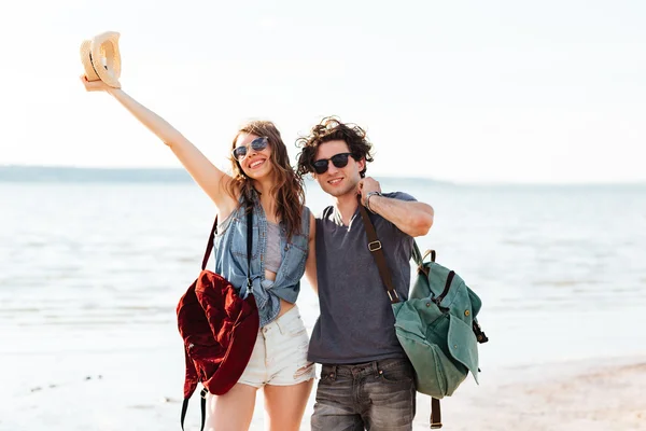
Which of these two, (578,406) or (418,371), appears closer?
(418,371)

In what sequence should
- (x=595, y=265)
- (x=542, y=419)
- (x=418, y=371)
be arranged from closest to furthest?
(x=418, y=371) → (x=542, y=419) → (x=595, y=265)

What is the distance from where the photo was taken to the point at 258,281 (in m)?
4.04

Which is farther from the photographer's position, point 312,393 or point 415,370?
point 312,393

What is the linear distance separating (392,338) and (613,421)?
11.6ft

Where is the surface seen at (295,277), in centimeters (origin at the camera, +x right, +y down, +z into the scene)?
(-14, 31, 415)

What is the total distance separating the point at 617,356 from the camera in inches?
354

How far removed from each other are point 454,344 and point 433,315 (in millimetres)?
178

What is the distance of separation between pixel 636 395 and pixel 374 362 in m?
4.43

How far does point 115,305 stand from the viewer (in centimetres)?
1262

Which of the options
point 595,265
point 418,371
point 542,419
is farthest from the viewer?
point 595,265

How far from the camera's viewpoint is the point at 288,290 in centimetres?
411

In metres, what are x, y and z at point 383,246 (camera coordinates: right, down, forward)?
(0.29, 0.15, 4.00)

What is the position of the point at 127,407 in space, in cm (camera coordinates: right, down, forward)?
(-165, 162, 704)

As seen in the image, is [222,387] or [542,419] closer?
[222,387]

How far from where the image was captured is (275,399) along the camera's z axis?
409cm

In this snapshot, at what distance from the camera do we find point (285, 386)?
407 cm

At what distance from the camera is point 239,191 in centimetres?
422

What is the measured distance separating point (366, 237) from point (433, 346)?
60cm

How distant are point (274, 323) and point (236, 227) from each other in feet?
1.66

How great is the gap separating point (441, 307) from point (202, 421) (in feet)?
4.21

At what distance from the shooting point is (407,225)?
3.89 m

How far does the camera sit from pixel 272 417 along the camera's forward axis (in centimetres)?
411
